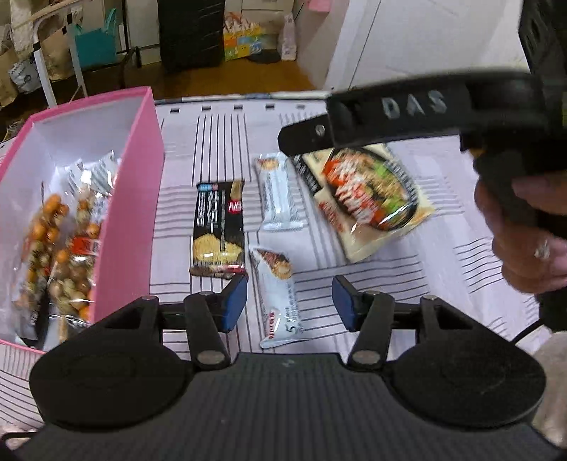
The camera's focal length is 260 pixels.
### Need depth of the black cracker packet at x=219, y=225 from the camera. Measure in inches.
It's roughly 10.6 in from the lens.

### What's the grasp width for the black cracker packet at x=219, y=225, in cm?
Just about 5.3 cm.

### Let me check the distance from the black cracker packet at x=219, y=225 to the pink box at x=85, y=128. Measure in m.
About 0.233 m apart.

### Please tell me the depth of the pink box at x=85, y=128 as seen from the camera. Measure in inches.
Approximately 10.2 in.

